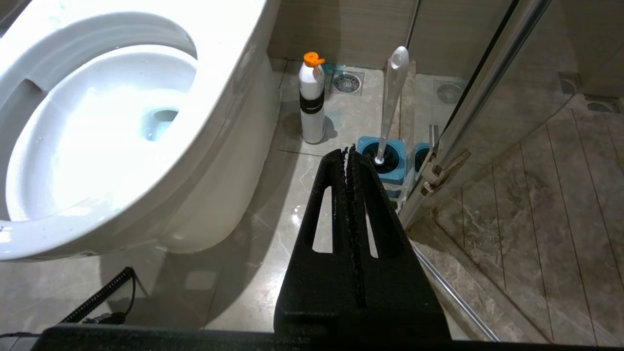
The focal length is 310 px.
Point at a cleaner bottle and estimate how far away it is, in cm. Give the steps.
Pixel: (312, 97)
Opposite edges: (299, 97), (324, 97)
Apparent size = 324 - 299 = 25 px
Actual size ≈ 5.9 cm
Distance from the camera = focal length × actual size / apparent size = 310 × 5.9 / 25 = 73.2 cm
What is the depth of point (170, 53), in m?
0.567
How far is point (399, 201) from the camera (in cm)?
67.4
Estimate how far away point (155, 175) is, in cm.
36.3
